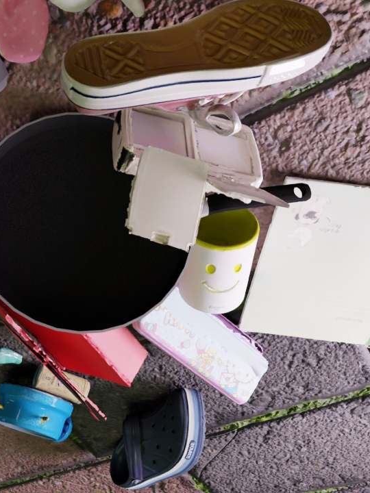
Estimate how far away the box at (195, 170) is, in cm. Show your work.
Opposite edges: (129, 203), (288, 204)
True span across the line of sight ≈ 14.4 cm
Apparent span = √((288 − 129)² + (204 − 203)²) = 159 px
Focal length ≈ 630 px
Distance from the camera = focal length × true span / apparent span = 630 × 14.4 / 159 = 57.1 cm
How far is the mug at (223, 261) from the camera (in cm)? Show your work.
Opposite edges: (235, 210), (211, 314)
True span across the line of sight ≈ 12.3 cm
Apparent span = √((235 − 211)² + (314 − 210)²) = 107 px
Distance from the camera = focal length × true span / apparent span = 630 × 12.3 / 107 = 72.4 cm
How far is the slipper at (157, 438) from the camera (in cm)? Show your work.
Opposite edges: (197, 390), (115, 484)
True span across the line of sight ≈ 19.1 cm
Apparent span = √((197 − 115)² + (484 − 390)²) = 125 px
Distance from the camera = focal length × true span / apparent span = 630 × 19.1 / 125 = 96.3 cm
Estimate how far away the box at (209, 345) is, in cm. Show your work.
Opposite edges: (150, 311), (256, 387)
True span across the line of sight ≈ 17.0 cm
Apparent span = √((256 − 150)² + (387 − 311)²) = 130 px
Distance from the camera = focal length × true span / apparent span = 630 × 17.0 / 130 = 82.4 cm
